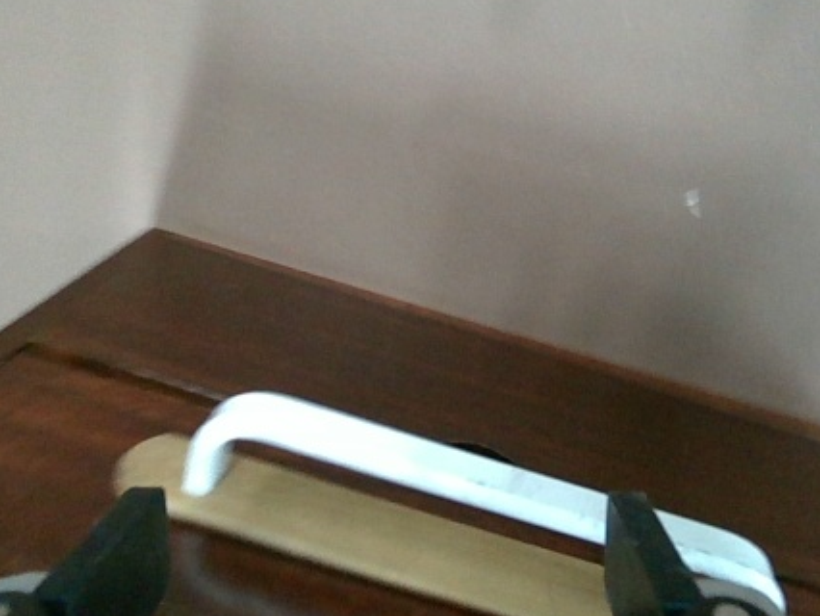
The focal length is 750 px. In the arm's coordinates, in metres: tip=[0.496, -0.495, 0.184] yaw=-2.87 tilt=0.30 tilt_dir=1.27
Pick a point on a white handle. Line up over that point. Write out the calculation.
White handle: pixel (466, 482)
Spot straight below the gripper: (477, 246)
Offset right in the image: about 0.014 m
Offset up in the image: about -0.011 m
Image right, in the arm's axes = (cos(yaw), sin(yaw)) = (cos(-2.87), sin(-2.87)) = (-0.963, -0.268)
Image up, in the arm's axes = (-sin(yaw), cos(yaw)) = (0.268, -0.963)
Move = offset right * image right + offset up * image up = 0.014 * (-0.963, -0.268) + (-0.011) * (0.268, -0.963) = (-0.016, 0.007) m
Target = tip + move = (0.496, -0.495) + (-0.016, 0.007) = (0.480, -0.488) m
Length of the move = sqrt((-0.016)^2 + 0.007^2) = 0.017 m
Lined up already (within 0.02 m)? 0.017 < 0.02, so yes
